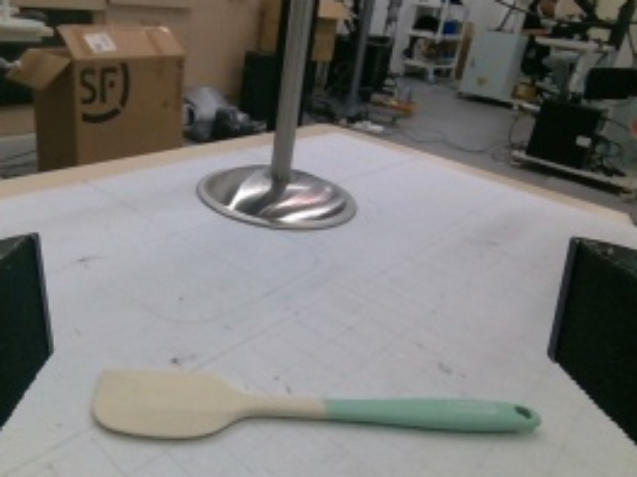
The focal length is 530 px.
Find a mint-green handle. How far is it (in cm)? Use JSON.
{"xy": [427, 415], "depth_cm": 24.7}
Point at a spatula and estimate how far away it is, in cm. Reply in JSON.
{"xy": [151, 403], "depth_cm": 24.2}
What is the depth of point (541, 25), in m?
4.922
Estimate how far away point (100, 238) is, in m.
0.388
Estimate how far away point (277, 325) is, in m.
0.310
